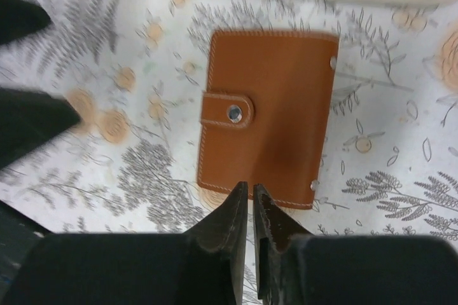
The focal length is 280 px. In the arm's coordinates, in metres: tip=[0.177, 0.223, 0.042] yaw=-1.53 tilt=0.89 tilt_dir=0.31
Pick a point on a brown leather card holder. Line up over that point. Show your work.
Brown leather card holder: pixel (266, 98)
Where the gripper would land: (254, 187)
Gap right in the image ≈ 0.004 m
Gap up in the image ≈ 0.052 m
Image right, in the arm's axes = (cos(yaw), sin(yaw)) = (cos(-1.53), sin(-1.53)) = (0.041, -0.999)
Image up, in the arm's axes = (-sin(yaw), cos(yaw)) = (0.999, 0.041)
Move = gap right × image right + gap up × image up = 0.004 × (0.041, -0.999) + 0.052 × (0.999, 0.041) = (0.052, -0.002) m
New position = tip + move = (0.177, 0.223) + (0.052, -0.002) = (0.229, 0.221) m
Length of the move = √(0.052² + (-0.002)²) = 0.052 m
Already lined up (within 0.02 m)? 0.052 ≥ 0.02, so no
